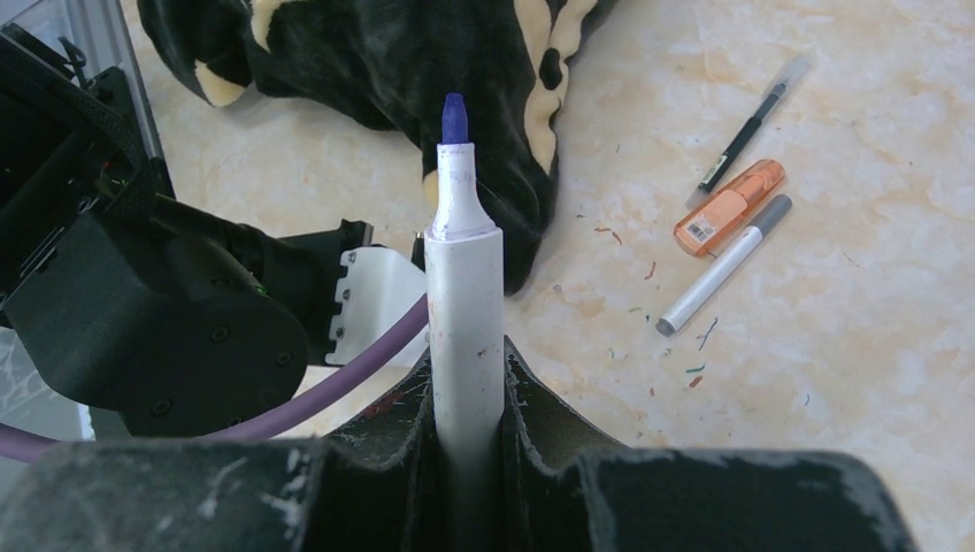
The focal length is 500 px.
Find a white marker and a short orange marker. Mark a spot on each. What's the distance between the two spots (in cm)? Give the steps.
White marker: at (766, 219), depth ≈ 32.5 cm
Short orange marker: at (712, 221), depth ≈ 32.9 cm
Gap in the image plane ≈ 3.4 cm
Depth gap = 32.9 - 32.5 = 0.4 cm
Distance = √(gap in the image plane² + depth gap²) = √(3.4² + 0.4²) = 3.4 cm
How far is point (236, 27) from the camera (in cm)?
41.2
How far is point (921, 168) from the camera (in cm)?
31.9
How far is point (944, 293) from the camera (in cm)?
29.4
